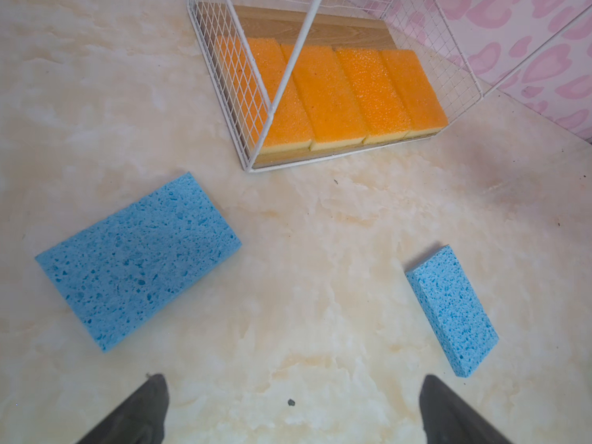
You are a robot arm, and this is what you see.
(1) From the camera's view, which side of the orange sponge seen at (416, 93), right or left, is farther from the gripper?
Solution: right
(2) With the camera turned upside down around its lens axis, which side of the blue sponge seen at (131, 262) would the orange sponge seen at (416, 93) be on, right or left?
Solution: left
